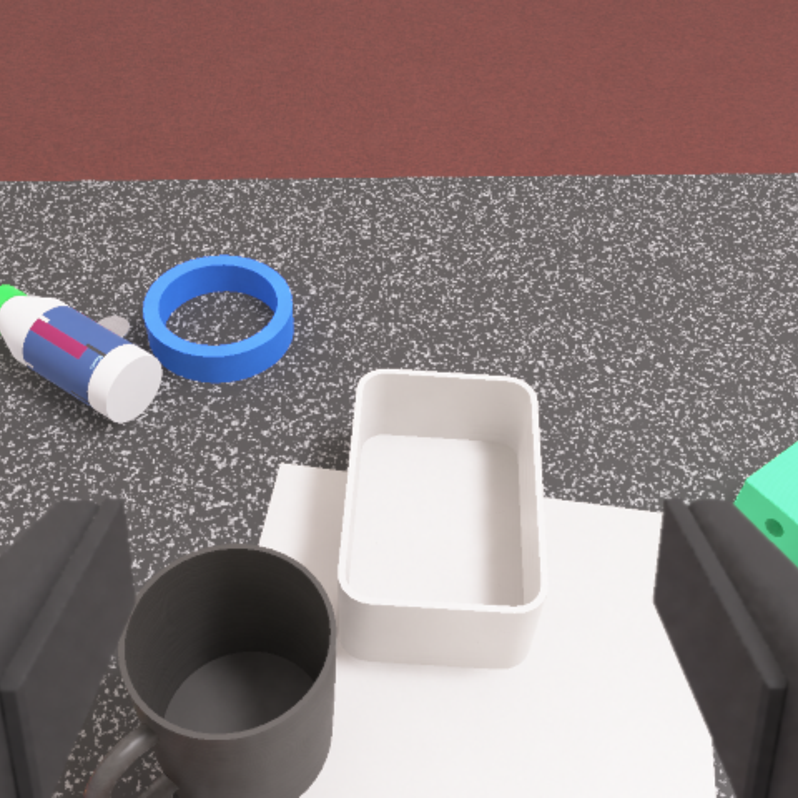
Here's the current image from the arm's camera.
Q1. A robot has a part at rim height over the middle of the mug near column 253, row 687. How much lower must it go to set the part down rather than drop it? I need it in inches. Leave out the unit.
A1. 3.6

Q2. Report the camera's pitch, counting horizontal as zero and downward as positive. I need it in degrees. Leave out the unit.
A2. 49

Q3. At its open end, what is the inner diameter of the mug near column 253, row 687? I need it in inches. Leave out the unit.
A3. 3.3

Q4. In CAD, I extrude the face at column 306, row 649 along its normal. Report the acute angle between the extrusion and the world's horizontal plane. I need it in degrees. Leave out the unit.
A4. 2

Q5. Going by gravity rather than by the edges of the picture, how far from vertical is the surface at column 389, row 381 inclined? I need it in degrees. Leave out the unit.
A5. 2

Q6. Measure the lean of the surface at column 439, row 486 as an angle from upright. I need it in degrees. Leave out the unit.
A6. 90

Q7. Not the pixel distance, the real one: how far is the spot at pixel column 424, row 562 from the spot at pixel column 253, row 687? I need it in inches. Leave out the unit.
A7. 4.5

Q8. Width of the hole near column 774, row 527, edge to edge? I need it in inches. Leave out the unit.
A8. 0.4

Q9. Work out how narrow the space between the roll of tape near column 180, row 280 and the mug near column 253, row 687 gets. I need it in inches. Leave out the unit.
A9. 7.4

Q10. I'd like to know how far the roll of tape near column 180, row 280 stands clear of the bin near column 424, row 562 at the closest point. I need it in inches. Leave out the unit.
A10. 3.3

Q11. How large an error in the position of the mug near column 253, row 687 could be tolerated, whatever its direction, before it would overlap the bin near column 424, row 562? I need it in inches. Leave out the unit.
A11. 0.8

